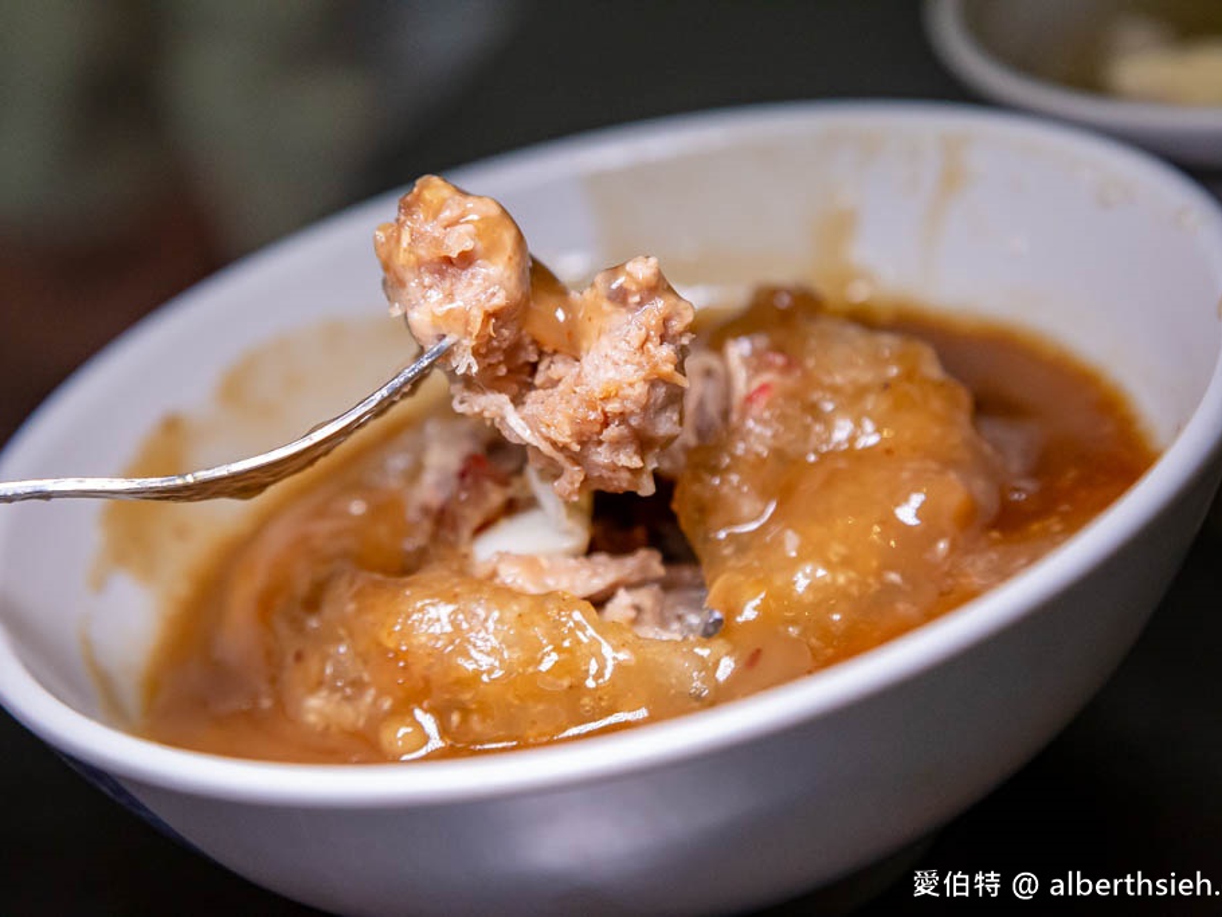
Q1. Would the minced meat chunk located at <541, 341> go between two walls 1 centimeter apart? Return JSON.
A1. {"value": false}

Q2. Please tell me how long the minced meat chunk located at <541, 341> is. Give it in centimetres. Return JSON.
A2. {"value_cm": 3.5}

Q3. Distance from the bowl rim located at <723, 717> to the minced meat chunk located at <541, 341>? Give it in centimetres. Return JSON.
A3. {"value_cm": 5.4}

Q4. Which is further off, the minced meat chunk located at <541, 341> or the bowl rim located at <723, 717>? Return JSON.
A4. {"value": "minced meat chunk"}

